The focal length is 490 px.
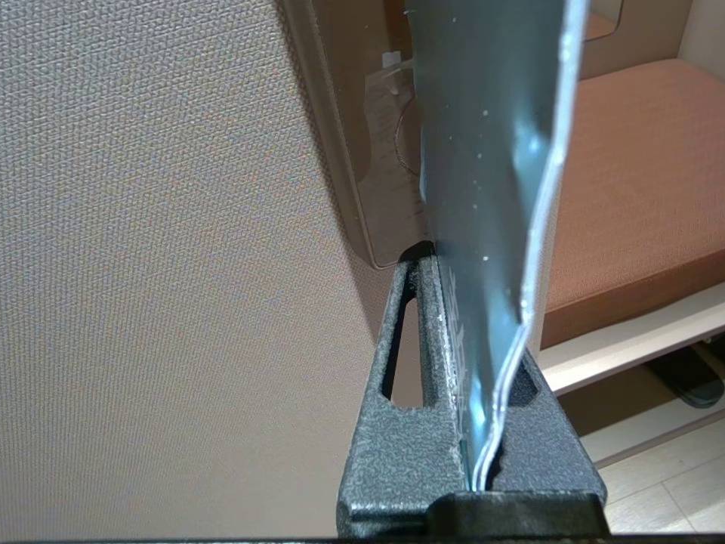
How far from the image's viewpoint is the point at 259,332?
215 millimetres

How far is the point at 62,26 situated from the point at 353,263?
121mm

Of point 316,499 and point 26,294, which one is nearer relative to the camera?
point 26,294

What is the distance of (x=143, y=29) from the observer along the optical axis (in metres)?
0.130

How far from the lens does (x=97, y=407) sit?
214mm

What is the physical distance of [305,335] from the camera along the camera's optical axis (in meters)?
0.226

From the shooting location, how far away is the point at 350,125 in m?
0.145

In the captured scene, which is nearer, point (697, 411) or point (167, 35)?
point (167, 35)

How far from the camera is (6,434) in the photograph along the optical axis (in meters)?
0.206

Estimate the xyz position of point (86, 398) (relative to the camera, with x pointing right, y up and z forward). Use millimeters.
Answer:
(-113, -52, 208)

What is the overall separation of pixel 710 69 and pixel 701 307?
492 millimetres

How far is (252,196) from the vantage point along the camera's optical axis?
0.564 ft

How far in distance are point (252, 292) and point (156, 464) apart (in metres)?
0.119

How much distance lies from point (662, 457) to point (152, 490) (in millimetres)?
983

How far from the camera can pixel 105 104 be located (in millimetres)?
139

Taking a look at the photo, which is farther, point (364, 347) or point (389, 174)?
point (364, 347)

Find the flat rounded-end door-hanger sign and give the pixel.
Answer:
(492, 152)

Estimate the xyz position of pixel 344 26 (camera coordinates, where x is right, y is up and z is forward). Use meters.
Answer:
(-0.004, 0.062, 0.125)
